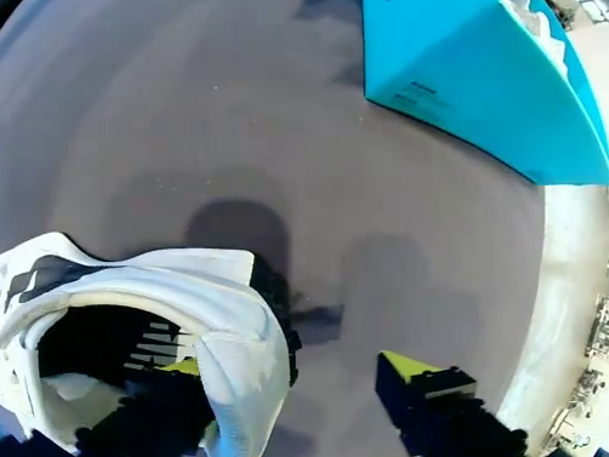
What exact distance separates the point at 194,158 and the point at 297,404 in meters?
0.204

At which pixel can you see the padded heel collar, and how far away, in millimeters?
[244, 363], 69 millimeters

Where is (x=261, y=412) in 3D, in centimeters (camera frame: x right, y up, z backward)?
(-1.4, -5.7, -6.4)

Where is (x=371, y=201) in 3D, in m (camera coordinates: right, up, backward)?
(0.050, 0.021, -0.186)

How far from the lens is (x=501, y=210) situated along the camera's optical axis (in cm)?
22.7

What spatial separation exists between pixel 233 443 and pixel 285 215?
0.138m

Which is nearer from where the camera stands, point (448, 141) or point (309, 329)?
point (309, 329)

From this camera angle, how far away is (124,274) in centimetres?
8.9

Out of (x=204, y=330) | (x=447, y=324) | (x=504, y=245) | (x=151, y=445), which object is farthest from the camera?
(x=504, y=245)

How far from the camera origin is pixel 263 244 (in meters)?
0.168

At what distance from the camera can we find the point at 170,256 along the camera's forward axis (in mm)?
140

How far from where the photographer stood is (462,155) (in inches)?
8.26

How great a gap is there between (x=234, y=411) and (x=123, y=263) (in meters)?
0.133

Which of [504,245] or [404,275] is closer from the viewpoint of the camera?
[404,275]

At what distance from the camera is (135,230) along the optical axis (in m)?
0.147

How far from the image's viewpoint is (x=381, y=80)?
0.522ft

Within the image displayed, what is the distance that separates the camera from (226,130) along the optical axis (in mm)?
161

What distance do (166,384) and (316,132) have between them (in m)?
0.172
